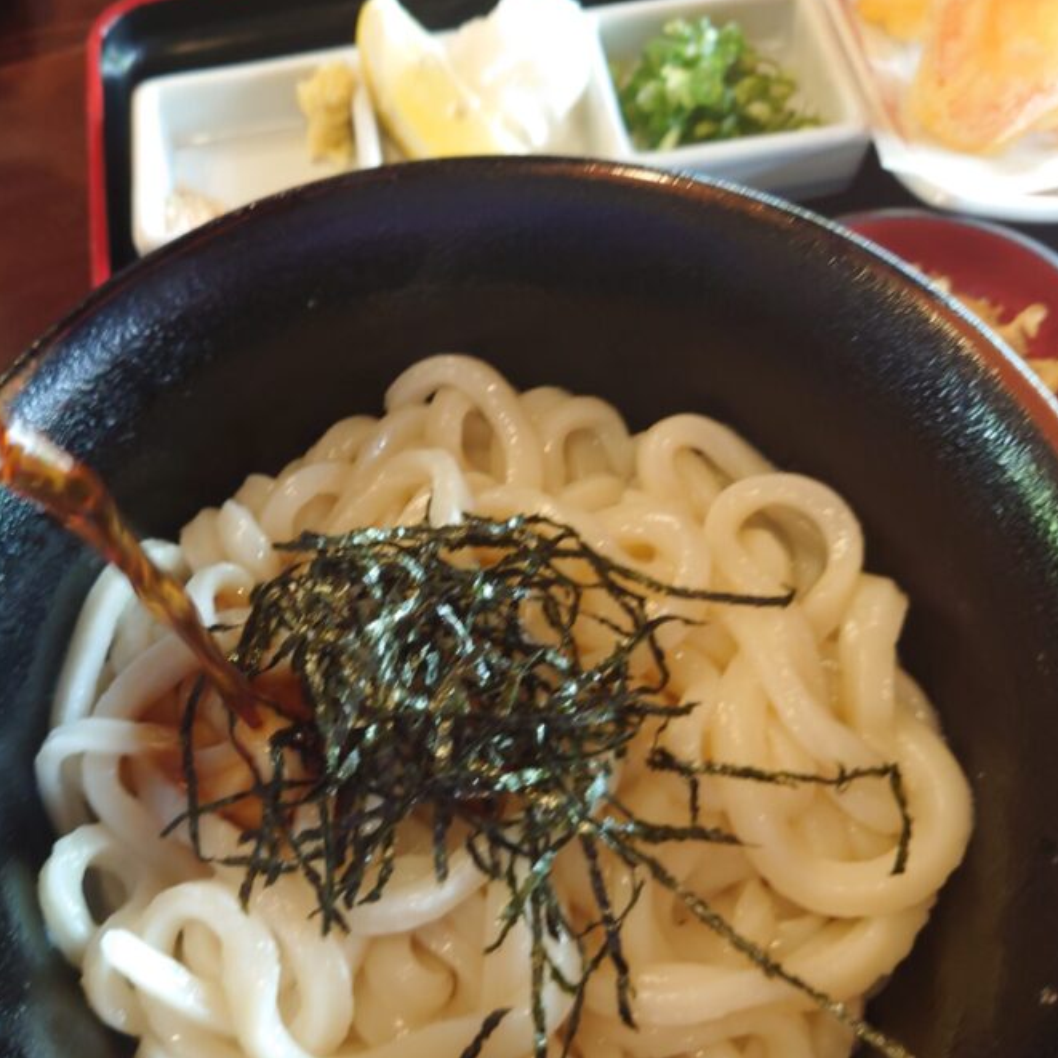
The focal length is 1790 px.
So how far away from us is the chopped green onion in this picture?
14.6 in.
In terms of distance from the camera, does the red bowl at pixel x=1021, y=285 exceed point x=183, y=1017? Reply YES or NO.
YES.
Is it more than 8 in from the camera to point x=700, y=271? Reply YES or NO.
YES.
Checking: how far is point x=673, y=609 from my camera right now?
11.2 in.
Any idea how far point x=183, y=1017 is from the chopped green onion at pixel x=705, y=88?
8.7 in.
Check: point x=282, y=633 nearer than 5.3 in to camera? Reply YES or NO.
NO.
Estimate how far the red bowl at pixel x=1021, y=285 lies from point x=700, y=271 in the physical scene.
3.9 in.
